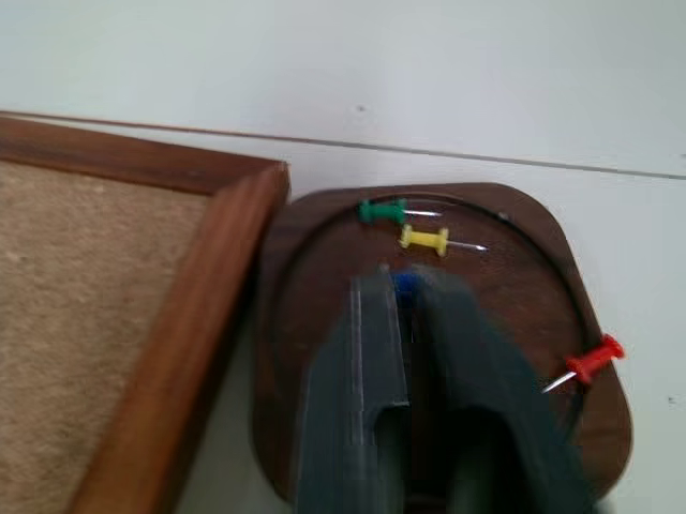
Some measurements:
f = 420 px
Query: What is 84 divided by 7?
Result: 84 divided by 7 is 12.
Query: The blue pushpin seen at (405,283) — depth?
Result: Roughly 8.6 cm
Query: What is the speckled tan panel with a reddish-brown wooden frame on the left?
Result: A framed cork board
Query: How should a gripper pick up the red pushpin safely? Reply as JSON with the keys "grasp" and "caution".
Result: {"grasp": "hold it by the plastic head", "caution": "keep the sharp metal tip away from people and soft surfaces"}
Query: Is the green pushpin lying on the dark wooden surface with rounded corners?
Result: Yes, the green pushpin is lying on it.
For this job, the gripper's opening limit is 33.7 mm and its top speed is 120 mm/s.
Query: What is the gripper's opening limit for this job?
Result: 33.7 mm
